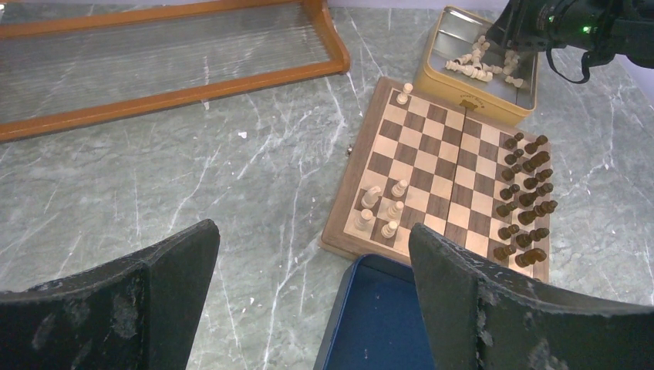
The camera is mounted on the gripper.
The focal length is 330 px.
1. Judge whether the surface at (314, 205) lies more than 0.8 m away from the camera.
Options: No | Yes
No
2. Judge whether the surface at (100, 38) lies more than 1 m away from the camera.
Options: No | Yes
No
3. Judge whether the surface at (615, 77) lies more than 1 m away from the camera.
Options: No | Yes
No
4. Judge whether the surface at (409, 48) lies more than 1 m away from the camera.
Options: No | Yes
No
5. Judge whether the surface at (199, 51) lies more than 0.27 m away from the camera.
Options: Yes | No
Yes
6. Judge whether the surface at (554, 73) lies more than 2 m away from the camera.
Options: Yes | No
No
